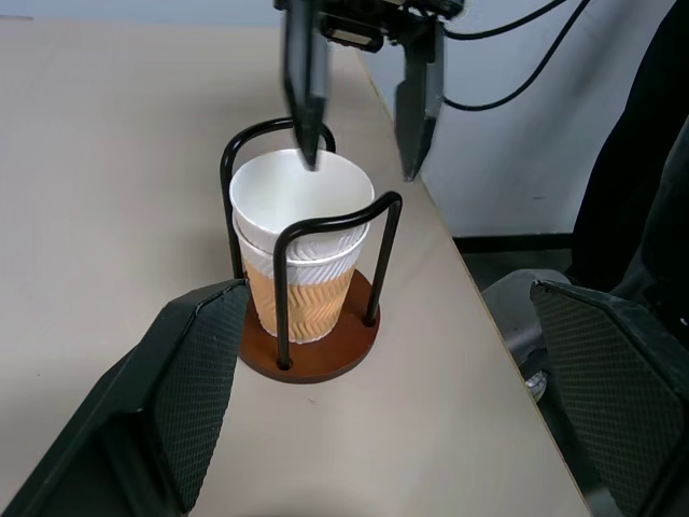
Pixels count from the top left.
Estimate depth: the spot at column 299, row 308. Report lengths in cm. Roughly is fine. 24 centimetres
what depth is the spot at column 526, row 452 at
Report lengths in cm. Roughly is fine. 24 centimetres
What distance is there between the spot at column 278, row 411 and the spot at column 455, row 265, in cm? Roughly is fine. 18 centimetres
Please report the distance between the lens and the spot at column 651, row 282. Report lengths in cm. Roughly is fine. 34 centimetres
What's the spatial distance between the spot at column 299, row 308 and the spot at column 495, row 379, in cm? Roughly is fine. 14 centimetres
